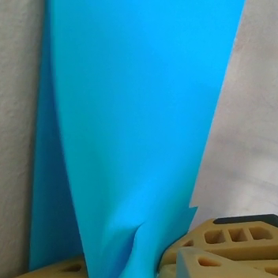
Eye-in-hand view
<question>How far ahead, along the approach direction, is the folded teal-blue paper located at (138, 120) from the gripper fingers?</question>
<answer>2.6 centimetres</answer>
